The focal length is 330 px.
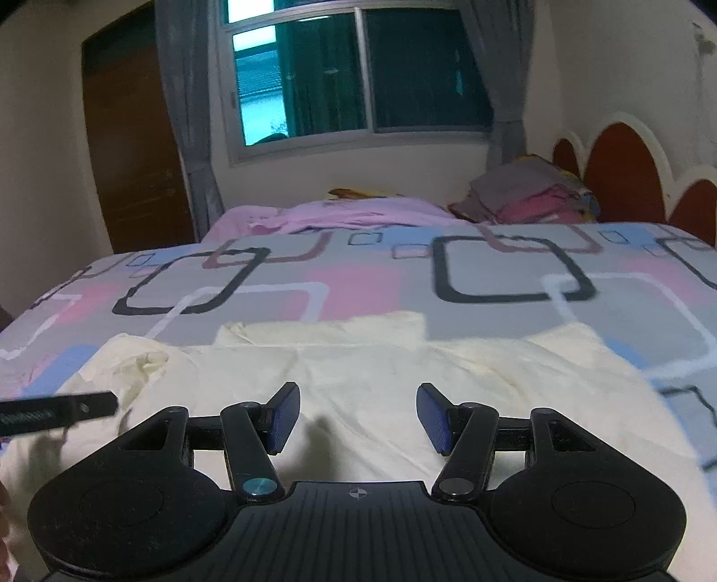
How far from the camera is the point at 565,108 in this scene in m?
1.470

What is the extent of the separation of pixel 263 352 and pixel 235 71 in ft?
6.985

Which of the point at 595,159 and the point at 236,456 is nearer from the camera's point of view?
the point at 236,456

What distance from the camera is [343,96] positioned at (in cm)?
168.9

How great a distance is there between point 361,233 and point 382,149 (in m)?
1.337

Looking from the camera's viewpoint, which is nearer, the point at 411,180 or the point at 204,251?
the point at 204,251

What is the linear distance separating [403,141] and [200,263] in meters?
1.554

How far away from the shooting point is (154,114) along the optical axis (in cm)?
157.4

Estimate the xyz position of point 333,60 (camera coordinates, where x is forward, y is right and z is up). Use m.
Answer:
(1.572, -0.154, 1.472)

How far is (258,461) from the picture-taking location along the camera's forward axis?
2.60 inches

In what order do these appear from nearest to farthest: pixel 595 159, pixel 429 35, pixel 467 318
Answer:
pixel 467 318 < pixel 595 159 < pixel 429 35

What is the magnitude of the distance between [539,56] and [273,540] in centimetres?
236.8

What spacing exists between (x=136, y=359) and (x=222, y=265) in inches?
16.02

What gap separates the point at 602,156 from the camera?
116.0cm

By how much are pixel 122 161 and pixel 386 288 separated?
2.331m

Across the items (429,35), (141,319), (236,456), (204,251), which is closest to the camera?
(236,456)

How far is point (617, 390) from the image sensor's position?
169 mm

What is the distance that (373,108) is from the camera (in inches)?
67.48

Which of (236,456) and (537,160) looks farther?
(537,160)

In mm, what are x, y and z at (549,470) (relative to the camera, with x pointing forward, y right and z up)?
(56, 40, -34)

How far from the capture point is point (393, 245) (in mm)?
610

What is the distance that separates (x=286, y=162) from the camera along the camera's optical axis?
71.56 inches

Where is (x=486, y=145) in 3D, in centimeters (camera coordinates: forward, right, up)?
(173.9, 77.0, 98.8)
